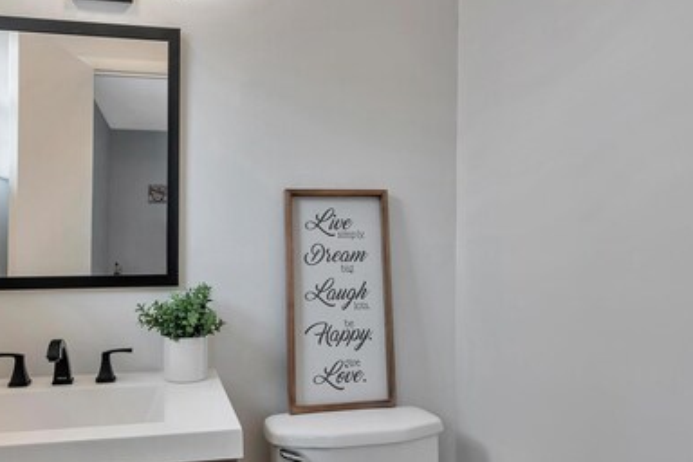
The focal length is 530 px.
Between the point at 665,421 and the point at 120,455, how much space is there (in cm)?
106

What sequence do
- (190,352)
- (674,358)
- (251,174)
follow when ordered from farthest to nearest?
(251,174) → (190,352) → (674,358)

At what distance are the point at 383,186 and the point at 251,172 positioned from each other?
1.39ft

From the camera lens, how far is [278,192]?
1.59 meters

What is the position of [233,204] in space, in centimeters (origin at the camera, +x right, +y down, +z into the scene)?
(-34, -7, 154)

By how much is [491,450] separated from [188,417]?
0.95 meters

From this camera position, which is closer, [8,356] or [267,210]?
[8,356]

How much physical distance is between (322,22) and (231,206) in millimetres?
629

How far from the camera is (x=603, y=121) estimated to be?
131 centimetres

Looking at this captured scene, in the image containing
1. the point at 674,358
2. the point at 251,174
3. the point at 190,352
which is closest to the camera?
the point at 674,358

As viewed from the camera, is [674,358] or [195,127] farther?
[195,127]

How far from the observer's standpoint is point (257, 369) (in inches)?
60.0

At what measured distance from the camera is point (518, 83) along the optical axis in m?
1.57

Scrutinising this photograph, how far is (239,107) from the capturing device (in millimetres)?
1562

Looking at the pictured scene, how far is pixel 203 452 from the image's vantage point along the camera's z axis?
37.6 inches

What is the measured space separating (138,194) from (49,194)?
23cm

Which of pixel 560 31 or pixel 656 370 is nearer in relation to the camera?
pixel 656 370

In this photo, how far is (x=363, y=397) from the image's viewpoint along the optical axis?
1.59m

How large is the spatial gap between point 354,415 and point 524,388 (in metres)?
0.46

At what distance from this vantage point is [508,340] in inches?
61.1

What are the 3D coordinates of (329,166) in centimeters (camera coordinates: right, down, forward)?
(-6, -19, 165)

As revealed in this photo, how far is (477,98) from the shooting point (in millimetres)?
1741

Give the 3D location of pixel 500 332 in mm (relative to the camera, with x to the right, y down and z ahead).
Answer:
(427, 297, 1581)
